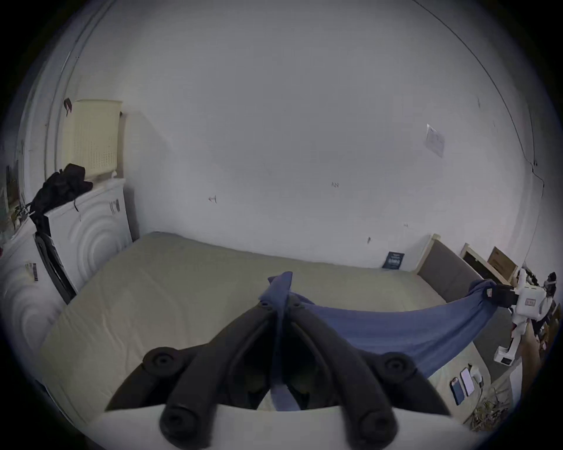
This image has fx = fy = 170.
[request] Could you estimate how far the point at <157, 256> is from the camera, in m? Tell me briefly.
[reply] Depth: 0.677 m.
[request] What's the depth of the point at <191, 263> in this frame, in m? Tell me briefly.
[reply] Around 0.720 m.
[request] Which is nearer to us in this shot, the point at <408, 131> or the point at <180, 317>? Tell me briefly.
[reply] I'd say the point at <180, 317>.
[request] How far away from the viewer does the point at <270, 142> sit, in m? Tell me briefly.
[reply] Maybe 0.746 m.
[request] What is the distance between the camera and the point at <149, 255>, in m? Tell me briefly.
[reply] About 0.662 m.
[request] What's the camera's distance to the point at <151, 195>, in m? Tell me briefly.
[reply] Close to 0.834 m.
